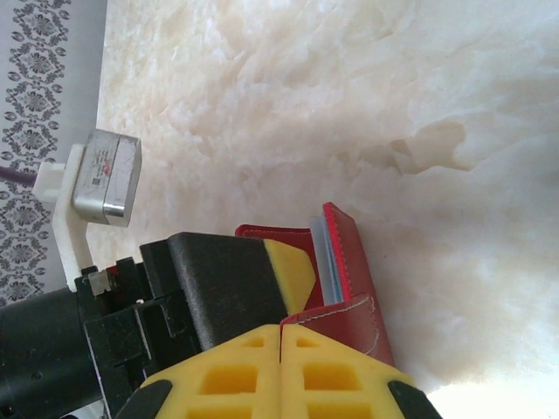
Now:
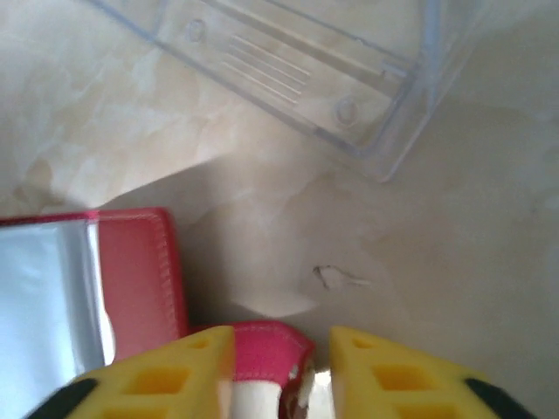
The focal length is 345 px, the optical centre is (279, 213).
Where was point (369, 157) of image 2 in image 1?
out of view
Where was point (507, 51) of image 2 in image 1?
out of view
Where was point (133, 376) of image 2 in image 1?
on the gripper
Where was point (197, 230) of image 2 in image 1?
out of view
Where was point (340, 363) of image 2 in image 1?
on the gripper
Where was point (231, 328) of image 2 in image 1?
on the gripper
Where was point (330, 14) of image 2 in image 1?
out of view
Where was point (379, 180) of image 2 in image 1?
out of view
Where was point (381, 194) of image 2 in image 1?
out of view
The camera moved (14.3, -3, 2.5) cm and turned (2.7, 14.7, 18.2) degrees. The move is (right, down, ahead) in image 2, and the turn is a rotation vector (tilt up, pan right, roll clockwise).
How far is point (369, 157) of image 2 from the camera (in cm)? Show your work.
Same point in image 1: out of view, so can't triangulate
Estimated depth ≈ 9.4 cm
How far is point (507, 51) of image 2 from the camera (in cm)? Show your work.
Same point in image 1: out of view, so can't triangulate
Estimated depth ≈ 7.7 cm
